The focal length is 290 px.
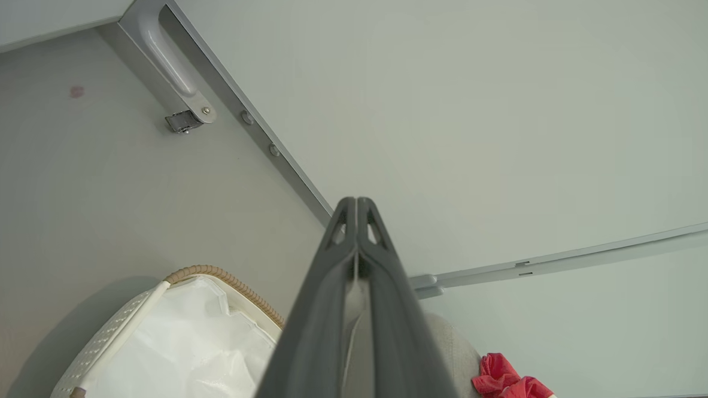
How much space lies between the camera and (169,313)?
0.388m

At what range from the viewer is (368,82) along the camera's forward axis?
1.844 ft

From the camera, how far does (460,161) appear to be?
0.641 meters

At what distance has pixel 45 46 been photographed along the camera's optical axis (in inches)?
15.46

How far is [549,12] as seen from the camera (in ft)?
1.422

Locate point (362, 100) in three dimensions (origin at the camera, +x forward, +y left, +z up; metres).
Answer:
(0.587, -0.019, 0.202)

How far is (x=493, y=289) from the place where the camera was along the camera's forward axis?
90.2 centimetres

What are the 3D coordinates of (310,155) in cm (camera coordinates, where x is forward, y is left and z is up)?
(70.0, 10.4, 10.5)

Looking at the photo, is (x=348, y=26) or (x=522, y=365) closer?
(x=348, y=26)

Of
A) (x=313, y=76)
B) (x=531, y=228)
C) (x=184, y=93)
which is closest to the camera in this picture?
(x=184, y=93)

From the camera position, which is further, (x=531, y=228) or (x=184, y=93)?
(x=531, y=228)

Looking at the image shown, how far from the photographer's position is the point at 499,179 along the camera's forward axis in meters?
0.652

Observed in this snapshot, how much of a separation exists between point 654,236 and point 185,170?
1058mm

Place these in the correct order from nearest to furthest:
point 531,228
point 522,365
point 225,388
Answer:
point 225,388 < point 531,228 < point 522,365

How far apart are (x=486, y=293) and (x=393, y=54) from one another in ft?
2.527

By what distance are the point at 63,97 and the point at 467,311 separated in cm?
114.7

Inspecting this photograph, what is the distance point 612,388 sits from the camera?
116.9 centimetres

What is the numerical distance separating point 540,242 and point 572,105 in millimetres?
375

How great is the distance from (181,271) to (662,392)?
179.8cm

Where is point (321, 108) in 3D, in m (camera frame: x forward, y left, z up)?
(0.615, 0.068, 0.194)

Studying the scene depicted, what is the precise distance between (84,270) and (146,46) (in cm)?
35.4

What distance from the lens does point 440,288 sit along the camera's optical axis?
36.77 inches

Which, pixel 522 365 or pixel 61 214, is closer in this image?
pixel 61 214
